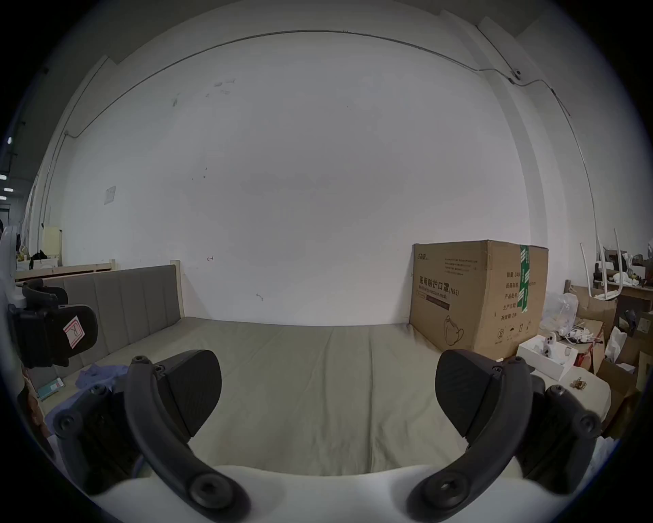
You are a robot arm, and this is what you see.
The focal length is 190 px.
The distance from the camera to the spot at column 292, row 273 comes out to 109cm.
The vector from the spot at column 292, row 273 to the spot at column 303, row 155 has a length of 72cm.
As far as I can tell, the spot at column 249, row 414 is 38cm from the camera.
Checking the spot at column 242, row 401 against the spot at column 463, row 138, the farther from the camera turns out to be the spot at column 463, row 138.
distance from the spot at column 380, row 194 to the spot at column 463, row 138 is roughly 91cm
